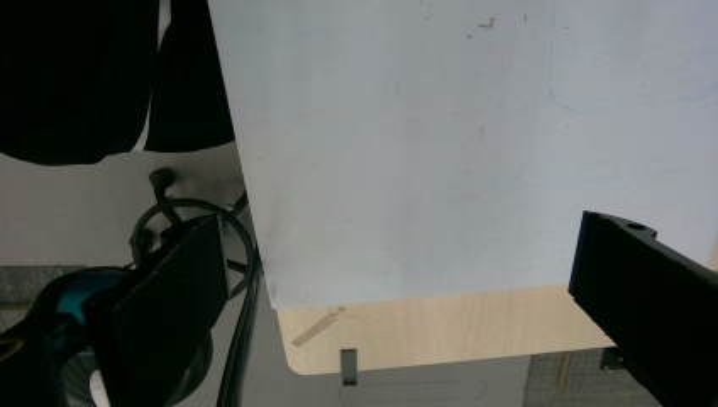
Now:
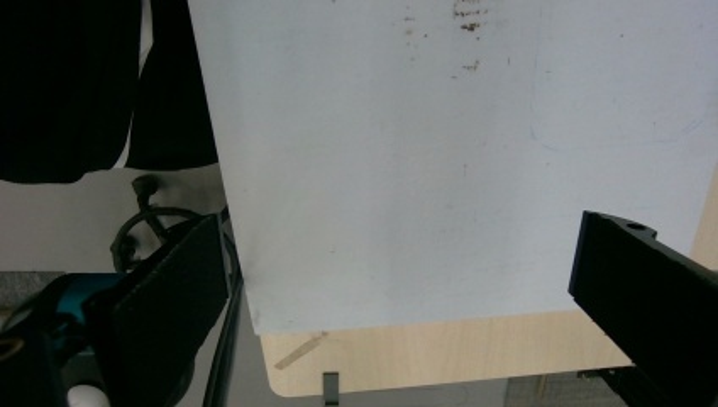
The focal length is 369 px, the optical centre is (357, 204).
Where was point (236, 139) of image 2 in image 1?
[250, 107]
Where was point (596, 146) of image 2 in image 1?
[618, 106]
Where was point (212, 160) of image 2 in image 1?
[229, 138]
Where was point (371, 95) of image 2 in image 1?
[385, 58]
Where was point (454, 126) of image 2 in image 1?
[470, 88]
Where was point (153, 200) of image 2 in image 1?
[169, 192]
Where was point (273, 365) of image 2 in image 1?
[290, 341]
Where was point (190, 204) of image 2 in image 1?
[205, 195]
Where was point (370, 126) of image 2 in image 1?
[384, 90]
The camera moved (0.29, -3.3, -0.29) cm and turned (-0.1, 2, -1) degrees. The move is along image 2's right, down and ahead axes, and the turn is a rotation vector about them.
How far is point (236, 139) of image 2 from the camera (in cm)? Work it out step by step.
Match in image 1: (250, 107)
Lens distortion: small
With the camera's turn undone = (250, 107) rotated by (0.1, -2, 1) degrees = (238, 103)
Shift in y = 103 - 139 = -36 px
Pixels from centre = 103 - 204 = -101 px
Depth = (focal length · move down - pixels from centre · move ahead) / shift = (369 · (-3.3) - (-101) · (-0.29)) / (-36) = (-1217.7 - 29.29) / (-36) = -1246.99 / (-36) = 34.6 cm
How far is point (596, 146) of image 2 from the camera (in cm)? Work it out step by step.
Match in image 1: (618, 106)
Lens distortion: small
With the camera's turn undone = (618, 106) rotated by (0.1, -2, 1) degrees = (601, 112)
Shift in y = 112 - 146 = -34 px
Pixels from centre = 112 - 204 = -92 px
Depth = (focal length · move down - pixels from centre · move ahead) / shift = (369 · (-3.3) - (-92) · (-0.29)) / (-34) = (-1217.7 - 26.68) / (-34) = -1244.38 / (-34) = 36.6 cm
